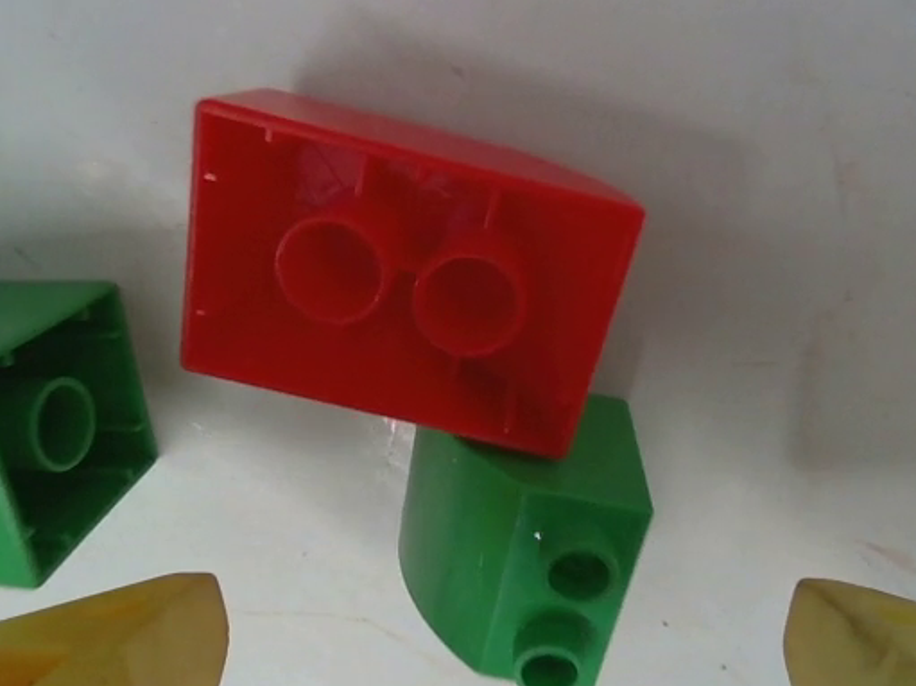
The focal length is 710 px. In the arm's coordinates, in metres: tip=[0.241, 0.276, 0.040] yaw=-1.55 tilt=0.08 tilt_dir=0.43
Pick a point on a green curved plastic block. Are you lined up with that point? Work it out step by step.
Green curved plastic block: pixel (520, 545)
Where the gripper would land: (508, 609)
Error right in the picture: about 0.001 m
Error up in the picture: about 0.015 m
Picture right, in the arm's axes = (cos(yaw), sin(yaw)) = (cos(-1.55), sin(-1.55)) = (0.021, -1.000)
Picture up, in the arm's axes = (-sin(yaw), cos(yaw)) = (1.000, 0.021)
Move = error right * picture right + error up * picture up = 0.001 * (0.021, -1.000) + 0.015 * (1.000, 0.021) = (0.015, -0.001) m
Goal = tip + move = (0.241, 0.276) + (0.015, -0.001) = (0.256, 0.275) m
Distance to move = sqrt(0.015^2 + (-0.001)^2) = 0.015 m
Lined up (within 0.02 m)? 0.015 < 0.02, so yes
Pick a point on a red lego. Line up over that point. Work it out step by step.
Red lego: pixel (388, 267)
Where the gripper would land: (508, 609)
Error right in the picture: about -0.014 m
Error up in the picture: about 0.046 m
Picture right, in the arm's axes = (cos(yaw), sin(yaw)) = (cos(-1.55), sin(-1.55)) = (0.021, -1.000)
Picture up, in the arm's axes = (-sin(yaw), cos(yaw)) = (1.000, 0.021)
Move = error right * picture right + error up * picture up = -0.014 * (0.021, -1.000) + 0.046 * (1.000, 0.021) = (0.046, 0.015) m
Goal = tip + move = (0.241, 0.276) + (0.046, 0.015) = (0.287, 0.291) m
Distance to move = sqrt(0.046^2 + 0.015^2) = 0.048 m
Lined up before the move (within 0.02 m)? 0.048 >= 0.02, so no
